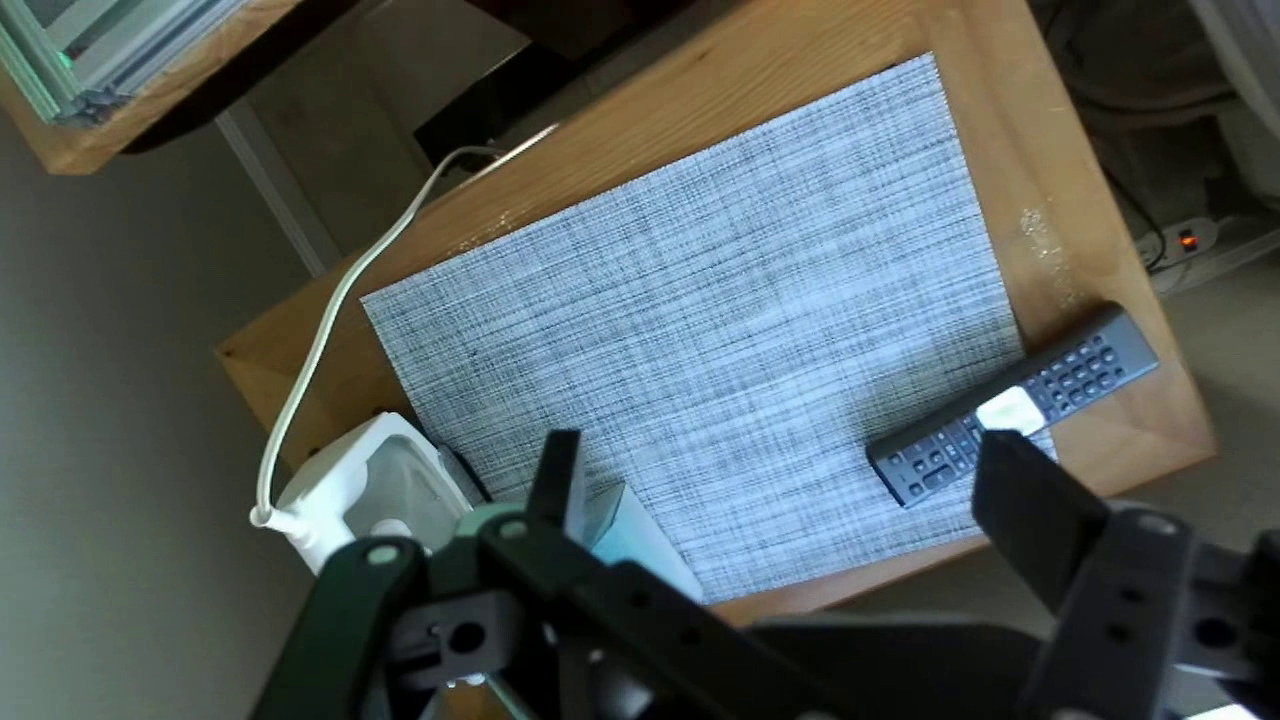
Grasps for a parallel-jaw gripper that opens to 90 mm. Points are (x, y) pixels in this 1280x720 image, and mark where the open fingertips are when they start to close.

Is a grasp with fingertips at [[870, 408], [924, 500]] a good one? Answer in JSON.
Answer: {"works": false, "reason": "off_balance"}

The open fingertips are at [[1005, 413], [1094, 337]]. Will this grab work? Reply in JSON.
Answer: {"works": false, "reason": "too_narrow"}

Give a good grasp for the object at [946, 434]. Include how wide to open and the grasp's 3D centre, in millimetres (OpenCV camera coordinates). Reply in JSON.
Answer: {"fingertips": [[995, 349], [1050, 432]], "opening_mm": 71, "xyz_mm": [260, 18, 505]}

